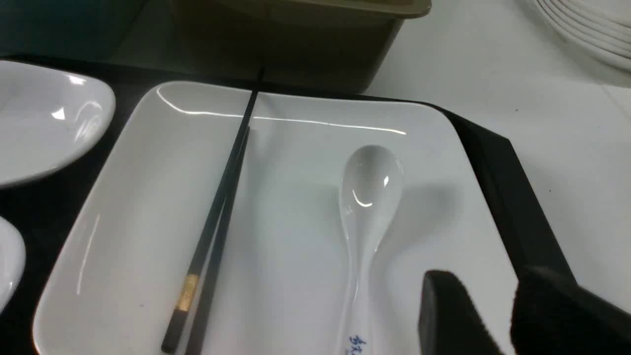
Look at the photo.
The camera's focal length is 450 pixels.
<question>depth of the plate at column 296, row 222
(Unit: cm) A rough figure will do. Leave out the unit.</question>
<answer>28</answer>
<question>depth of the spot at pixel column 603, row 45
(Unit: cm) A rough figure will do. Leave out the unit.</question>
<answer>51</answer>
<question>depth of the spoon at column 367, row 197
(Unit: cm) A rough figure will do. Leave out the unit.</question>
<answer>30</answer>
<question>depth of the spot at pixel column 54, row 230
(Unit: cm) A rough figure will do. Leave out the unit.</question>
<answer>25</answer>
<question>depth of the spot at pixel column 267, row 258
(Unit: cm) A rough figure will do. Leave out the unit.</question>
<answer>25</answer>
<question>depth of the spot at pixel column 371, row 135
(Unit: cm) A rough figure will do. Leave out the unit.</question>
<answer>35</answer>
